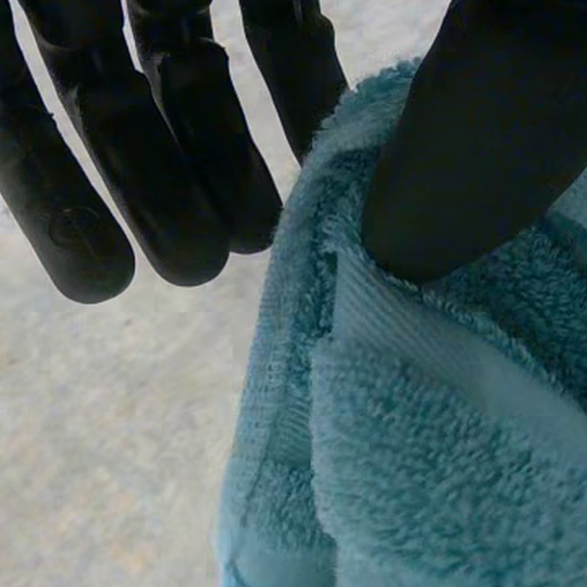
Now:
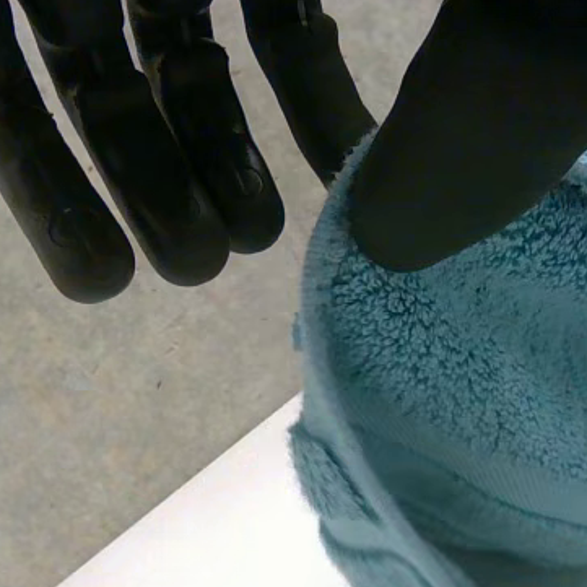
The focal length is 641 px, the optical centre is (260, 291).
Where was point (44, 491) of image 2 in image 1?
out of view
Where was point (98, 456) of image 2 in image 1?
out of view
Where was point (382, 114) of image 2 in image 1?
hidden
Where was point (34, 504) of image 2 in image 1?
out of view
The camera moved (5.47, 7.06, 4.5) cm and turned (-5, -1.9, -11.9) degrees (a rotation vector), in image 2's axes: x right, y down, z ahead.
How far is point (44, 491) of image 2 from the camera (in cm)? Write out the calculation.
Match in image 1: out of view, so can't triangulate
Depth ≈ 63.5 cm
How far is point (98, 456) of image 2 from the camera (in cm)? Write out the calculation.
Match in image 1: out of view, so can't triangulate
Depth ≈ 64.7 cm
